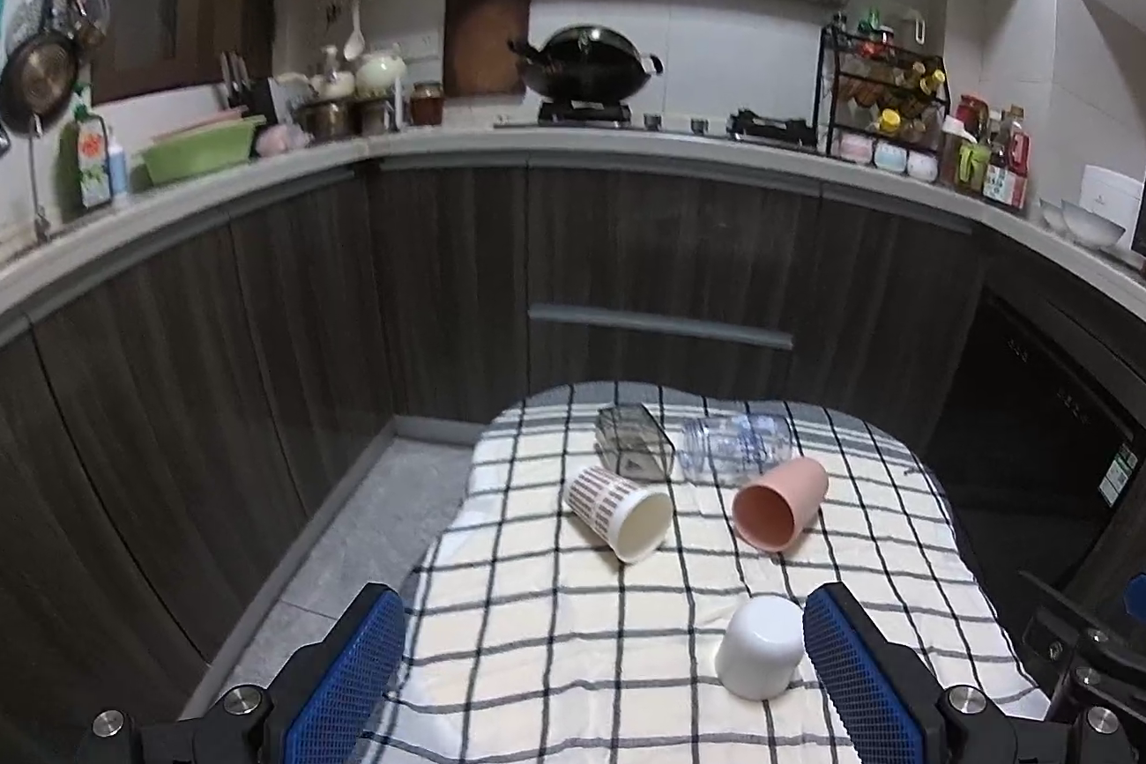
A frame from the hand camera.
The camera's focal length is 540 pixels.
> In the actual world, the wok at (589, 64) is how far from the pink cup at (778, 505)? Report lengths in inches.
40.4 in
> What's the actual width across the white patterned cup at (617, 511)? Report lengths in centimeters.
6.2 cm
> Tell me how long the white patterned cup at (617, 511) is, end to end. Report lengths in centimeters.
10.4 cm
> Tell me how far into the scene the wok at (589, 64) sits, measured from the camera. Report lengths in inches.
38.9 in
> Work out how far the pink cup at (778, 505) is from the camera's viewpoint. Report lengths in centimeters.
53.7 cm
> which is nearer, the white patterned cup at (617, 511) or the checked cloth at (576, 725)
The checked cloth
